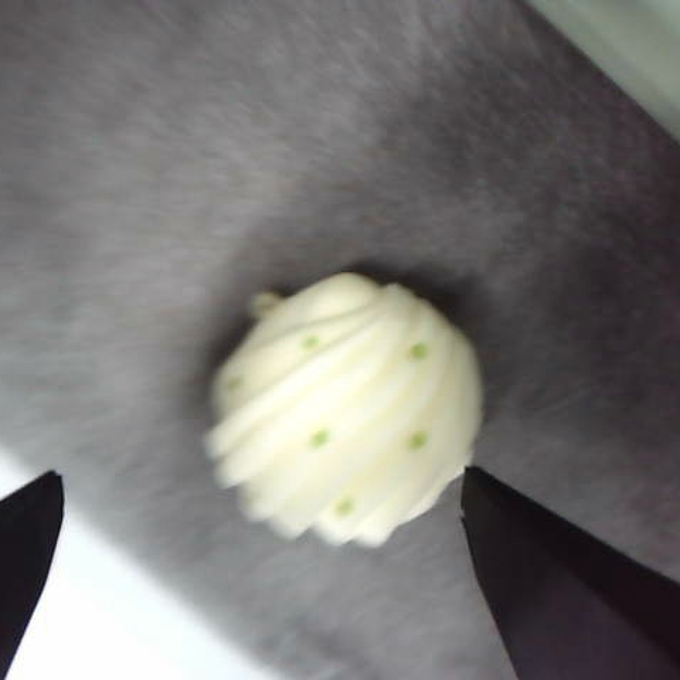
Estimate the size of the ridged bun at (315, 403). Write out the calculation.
Physical span ≈ 5.5 cm
Endpoints: (216, 379), (471, 443)
Span in the image = √((471 − 216)² + (443 − 379)²) = 263 px
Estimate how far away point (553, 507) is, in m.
0.15
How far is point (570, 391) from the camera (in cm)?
14.5
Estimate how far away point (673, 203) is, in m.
0.14
